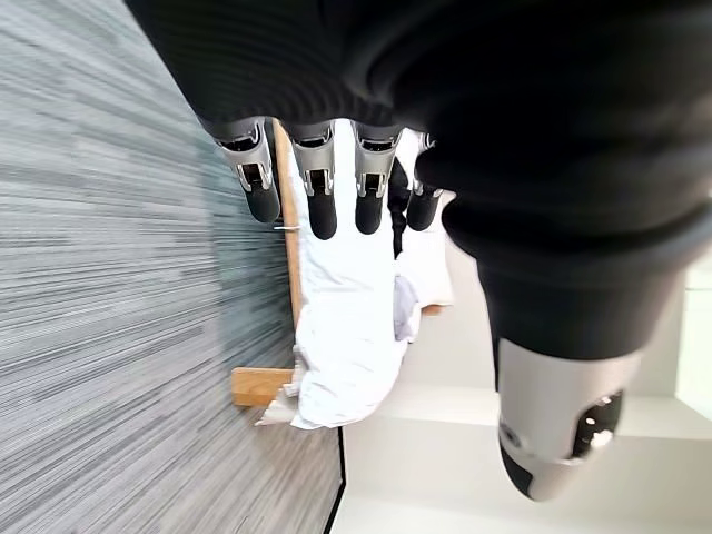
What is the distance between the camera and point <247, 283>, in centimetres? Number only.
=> 143.2
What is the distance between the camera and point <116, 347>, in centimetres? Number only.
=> 87.8
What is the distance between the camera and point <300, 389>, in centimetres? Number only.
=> 126.2
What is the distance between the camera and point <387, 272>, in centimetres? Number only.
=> 114.4
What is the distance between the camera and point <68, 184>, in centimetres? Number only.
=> 76.2
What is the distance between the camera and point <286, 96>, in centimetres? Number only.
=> 8.2
